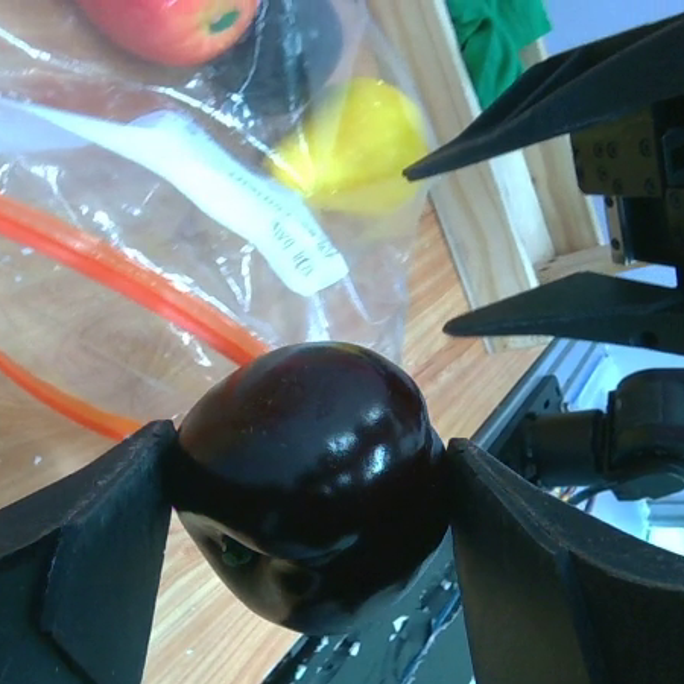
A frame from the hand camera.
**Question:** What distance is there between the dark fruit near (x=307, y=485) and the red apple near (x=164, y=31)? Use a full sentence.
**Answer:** From the dark fruit near (x=307, y=485) to the red apple near (x=164, y=31) it is 19.9 centimeters.

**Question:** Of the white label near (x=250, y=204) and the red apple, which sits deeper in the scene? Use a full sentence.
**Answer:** Comparing the white label near (x=250, y=204) with the red apple, the object at greater depth is the red apple.

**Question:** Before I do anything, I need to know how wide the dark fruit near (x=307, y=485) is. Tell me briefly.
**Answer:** The dark fruit near (x=307, y=485) measures 5.5 centimeters across.

